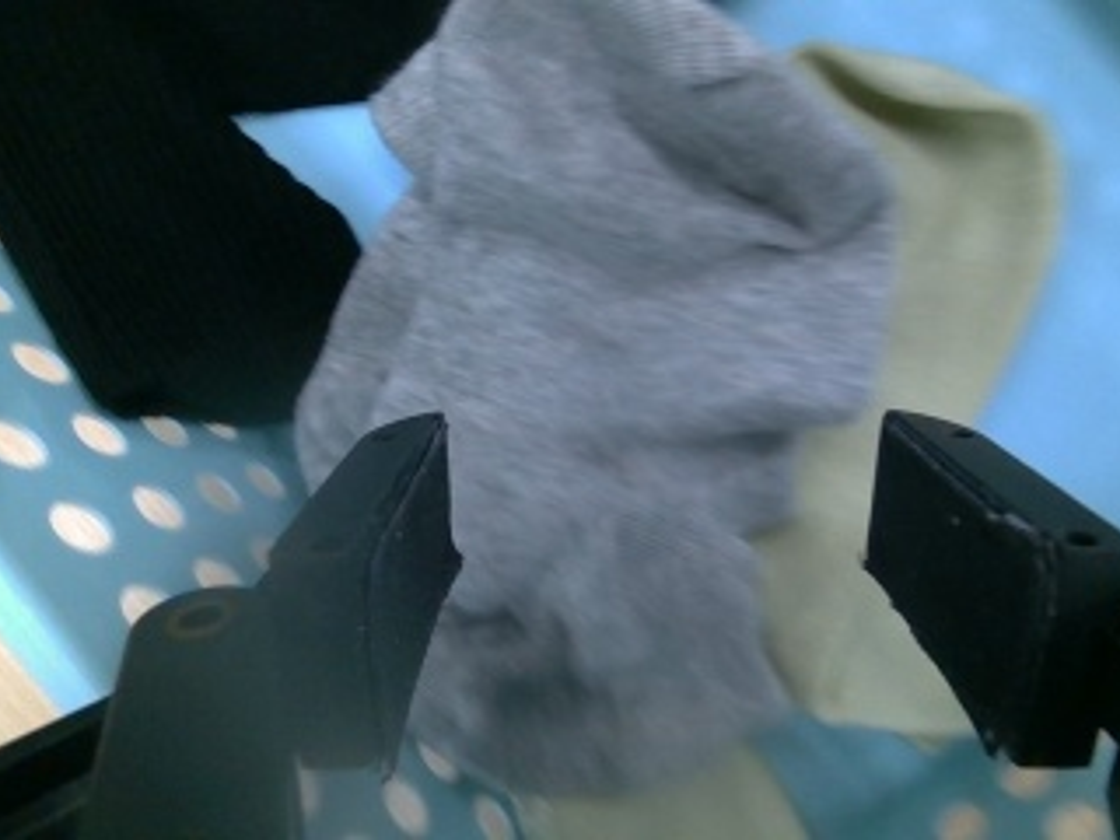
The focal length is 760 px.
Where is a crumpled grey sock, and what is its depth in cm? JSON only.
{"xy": [624, 351], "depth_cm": 14.6}
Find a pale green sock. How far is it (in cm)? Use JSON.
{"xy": [936, 264], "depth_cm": 15.0}
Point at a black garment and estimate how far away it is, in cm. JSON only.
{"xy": [117, 194], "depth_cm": 14.5}
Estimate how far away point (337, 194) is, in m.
0.169
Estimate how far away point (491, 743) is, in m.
0.128
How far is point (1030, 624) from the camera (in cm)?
6.8
